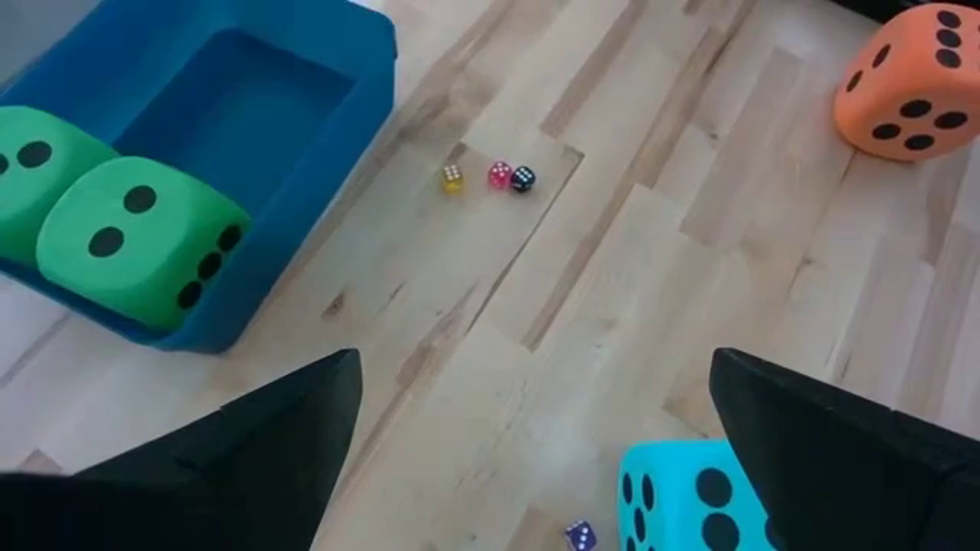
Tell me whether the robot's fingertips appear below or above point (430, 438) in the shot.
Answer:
Above.
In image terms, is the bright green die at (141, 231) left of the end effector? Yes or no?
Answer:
Yes.
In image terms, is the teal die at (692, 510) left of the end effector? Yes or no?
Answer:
No.
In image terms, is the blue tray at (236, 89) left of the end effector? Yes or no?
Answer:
Yes.
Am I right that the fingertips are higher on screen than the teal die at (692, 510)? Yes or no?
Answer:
Yes.
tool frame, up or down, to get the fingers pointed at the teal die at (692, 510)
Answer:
down
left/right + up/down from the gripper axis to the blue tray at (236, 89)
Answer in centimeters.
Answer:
left 21.4, then up 6.4
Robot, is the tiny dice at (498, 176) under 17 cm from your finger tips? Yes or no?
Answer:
No.
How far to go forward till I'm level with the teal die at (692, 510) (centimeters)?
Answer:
7.7
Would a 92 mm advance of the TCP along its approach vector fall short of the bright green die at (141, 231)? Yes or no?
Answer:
Yes.
